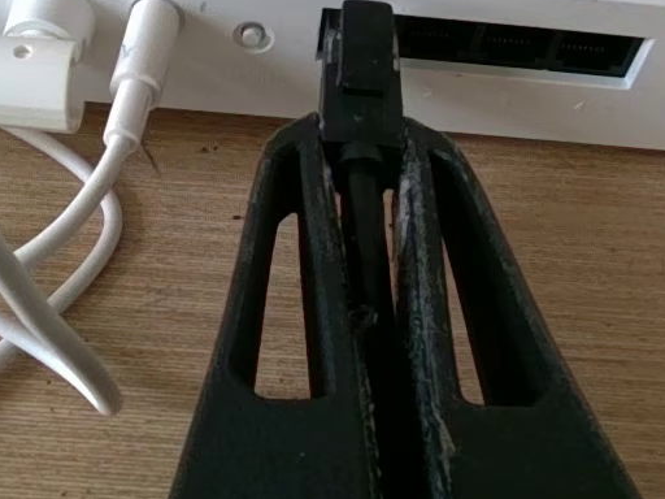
For the log: distance between the surface at (174,18) and the surface at (578,131)? Say it as you would aloud.

Eight centimetres

Could you figure out which of the surface at (664,200) and the surface at (283,5) is farther away?

The surface at (664,200)

At what distance from the camera does the surface at (174,18) appear? Say it as you would aloud.

Fourteen centimetres

Under 13 centimetres from the camera, the surface at (578,131)?

No

